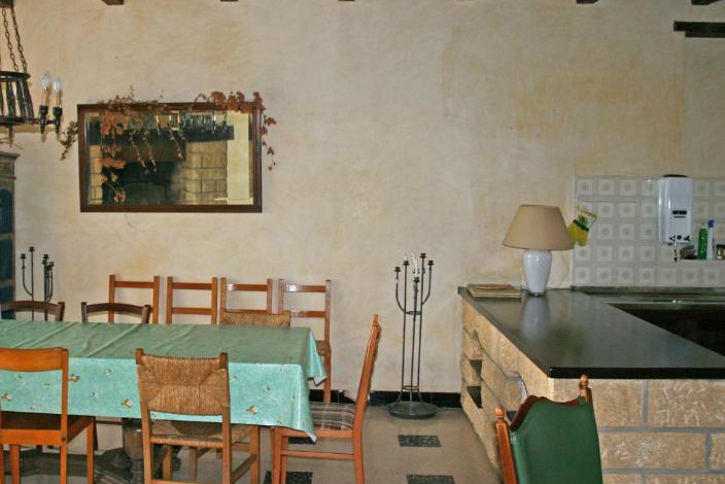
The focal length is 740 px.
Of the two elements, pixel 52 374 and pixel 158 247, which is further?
pixel 158 247

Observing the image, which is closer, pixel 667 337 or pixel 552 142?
pixel 667 337

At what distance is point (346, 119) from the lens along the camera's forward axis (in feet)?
16.2

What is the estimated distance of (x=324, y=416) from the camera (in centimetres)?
346

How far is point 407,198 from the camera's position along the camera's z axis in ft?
16.3

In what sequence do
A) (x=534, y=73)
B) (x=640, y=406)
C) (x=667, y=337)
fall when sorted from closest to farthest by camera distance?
(x=640, y=406), (x=667, y=337), (x=534, y=73)

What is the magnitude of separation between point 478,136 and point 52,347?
118 inches

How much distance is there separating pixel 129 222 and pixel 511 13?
114 inches

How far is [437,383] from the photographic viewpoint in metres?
5.06

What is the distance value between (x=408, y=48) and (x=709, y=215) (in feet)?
7.44

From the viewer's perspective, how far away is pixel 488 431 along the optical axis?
3.92 meters

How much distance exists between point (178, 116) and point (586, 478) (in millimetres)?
3731

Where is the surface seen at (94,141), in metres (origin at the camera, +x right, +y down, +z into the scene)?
(-1.84, -0.69, 4.97)

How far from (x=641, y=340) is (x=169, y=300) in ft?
9.75

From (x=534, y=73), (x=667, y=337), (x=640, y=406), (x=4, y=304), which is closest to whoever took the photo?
(x=640, y=406)

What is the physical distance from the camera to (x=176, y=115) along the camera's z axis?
4930 mm

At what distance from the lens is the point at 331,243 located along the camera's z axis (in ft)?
16.4

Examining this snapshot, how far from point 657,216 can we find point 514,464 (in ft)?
11.9

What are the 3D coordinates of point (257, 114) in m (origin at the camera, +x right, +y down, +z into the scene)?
(-0.70, -0.84, 4.89)

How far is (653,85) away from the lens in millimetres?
4989

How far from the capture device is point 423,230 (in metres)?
5.00

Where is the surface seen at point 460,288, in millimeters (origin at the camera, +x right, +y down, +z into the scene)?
(640, 307, 4973)

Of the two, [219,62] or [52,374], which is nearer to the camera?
[52,374]
